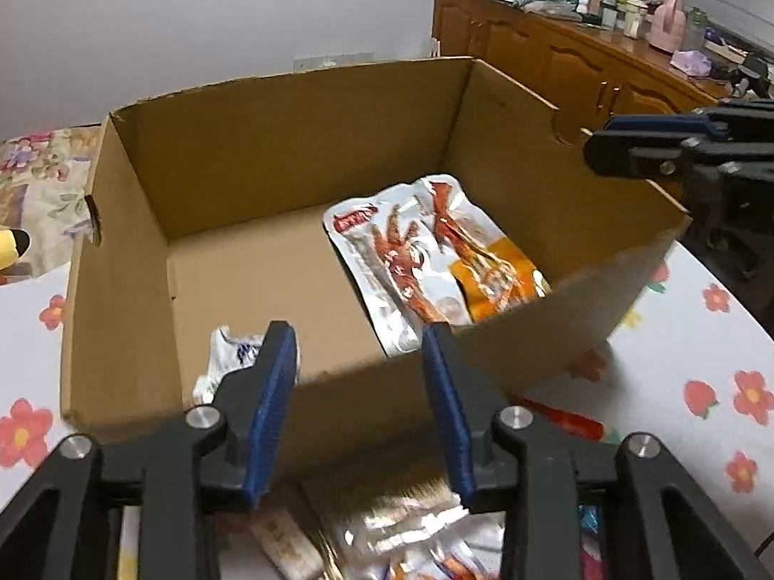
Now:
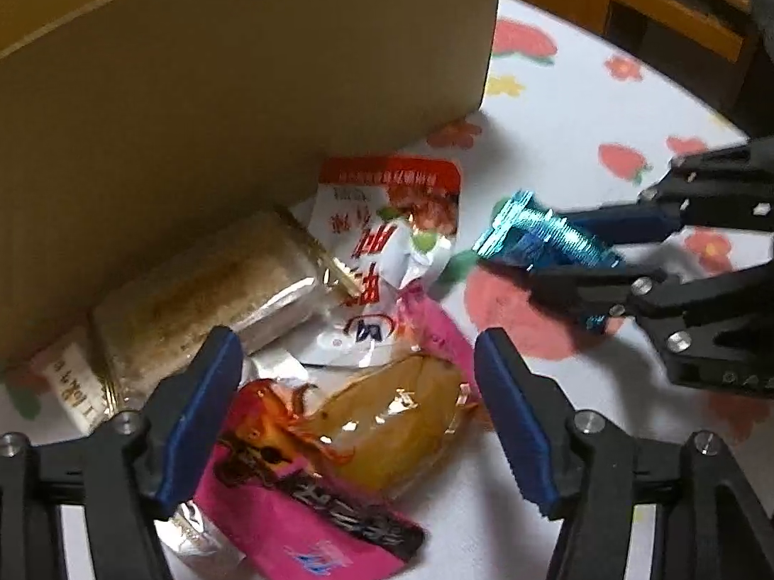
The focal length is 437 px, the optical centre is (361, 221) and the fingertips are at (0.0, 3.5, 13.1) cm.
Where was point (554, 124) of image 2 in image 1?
[656, 358]
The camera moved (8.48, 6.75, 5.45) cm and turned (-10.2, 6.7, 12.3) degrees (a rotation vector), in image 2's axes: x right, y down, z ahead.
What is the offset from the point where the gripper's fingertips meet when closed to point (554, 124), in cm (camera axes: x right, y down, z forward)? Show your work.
Same point in image 1: (656, 358)
Lens distortion: too large to triangulate
Depth ≈ 24.3 cm
Right of the camera ≈ 11.7 cm
Down from the camera ≈ -5.9 cm
Offset = (right, down, depth) - fingertips = (11.7, -5.9, 24.3) - (0.0, 3.5, 13.1) = (11.7, -9.4, 11.2) cm
Would closing now pinch that exact spot? no
